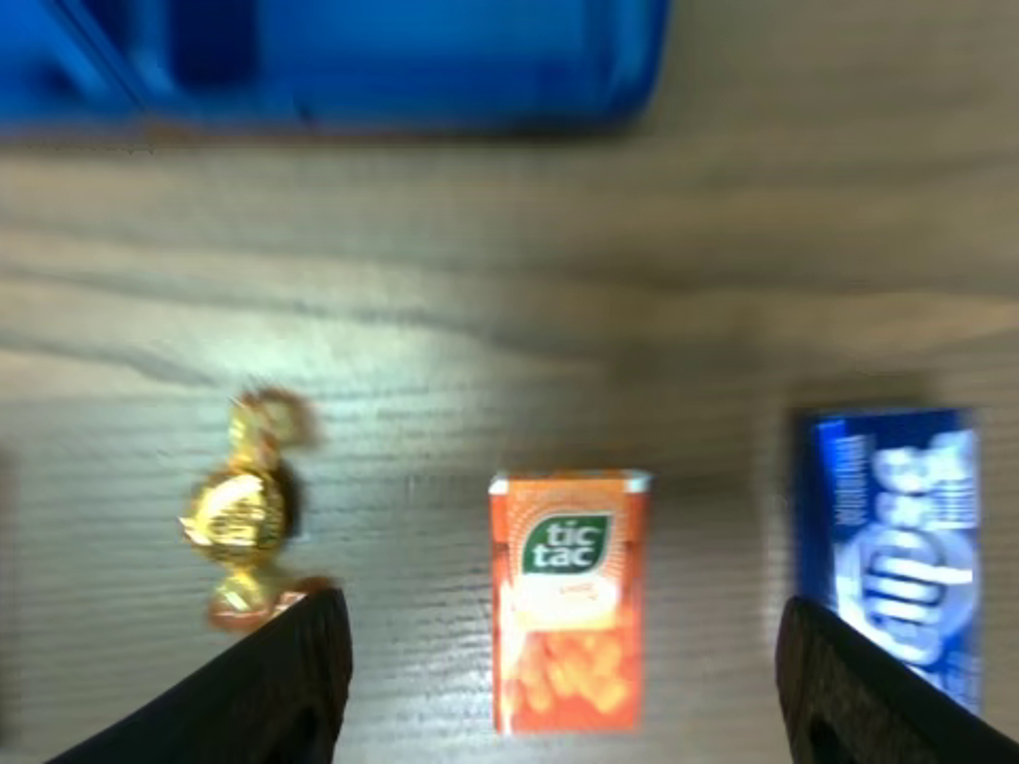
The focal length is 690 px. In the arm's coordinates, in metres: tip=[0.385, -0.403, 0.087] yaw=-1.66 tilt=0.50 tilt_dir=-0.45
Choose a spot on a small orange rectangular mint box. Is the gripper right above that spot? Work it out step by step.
Small orange rectangular mint box: pixel (565, 599)
Spot straight below the gripper: (514, 529)
Offset right in the picture ≈ 0.014 m
Offset up in the picture ≈ -0.018 m
Picture right, in the arm's axes = (cos(yaw), sin(yaw)) = (cos(-1.66), sin(-1.66)) = (-0.089, -0.996)
Picture up, in the arm's axes = (-sin(yaw), cos(yaw)) = (0.996, -0.089)
Move = offset right · picture right + offset up · picture up = 0.014 · (-0.089, -0.996) + (-0.018) · (0.996, -0.089) = (-0.019, -0.012) m
New position = tip + move = (0.385, -0.403) + (-0.019, -0.012) = (0.366, -0.415) m
Distance to move = √((-0.019)² + (-0.012)²) = 0.022 m
Lined up (within 0.02 m)? 0.022 ≥ 0.02, so no
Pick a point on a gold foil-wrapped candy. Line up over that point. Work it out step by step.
Gold foil-wrapped candy: pixel (238, 510)
Spot straight below the gripper: (514, 529)
Offset right in the picture ≈ -0.067 m
Offset up in the picture ≈ 0.002 m
Picture right, in the arm's axes = (cos(yaw), sin(yaw)) = (cos(-1.66), sin(-1.66)) = (-0.089, -0.996)
Picture up, in the arm's axes = (-sin(yaw), cos(yaw)) = (0.996, -0.089)
Move = offset right · picture right + offset up · picture up = -0.067 · (-0.089, -0.996) + 0.002 · (0.996, -0.089) = (0.008, 0.067) m
New position = tip + move = (0.385, -0.403) + (0.008, 0.067) = (0.393, -0.336) m
Distance to move = √(0.008² + 0.067²) = 0.067 m
Lined up before moving (within 0.02 m)? 0.067 ≥ 0.02, so no
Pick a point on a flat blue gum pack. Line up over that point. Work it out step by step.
Flat blue gum pack: pixel (894, 546)
Spot straight below the gripper: (514, 529)
Offset right in the picture ≈ 0.093 m
Offset up in the picture ≈ -0.004 m
Picture right, in the arm's axes = (cos(yaw), sin(yaw)) = (cos(-1.66), sin(-1.66)) = (-0.089, -0.996)
Picture up, in the arm's axes = (-sin(yaw), cos(yaw)) = (0.996, -0.089)
Move = offset right · picture right + offset up · picture up = 0.093 · (-0.089, -0.996) + (-0.004) · (0.996, -0.089) = (-0.012, -0.092) m
New position = tip + move = (0.385, -0.403) + (-0.012, -0.092) = (0.373, -0.495) m
Distance to move = √((-0.012)² + (-0.092)²) = 0.093 m
Lined up before moving (within 0.02 m)? 0.093 ≥ 0.02, so no
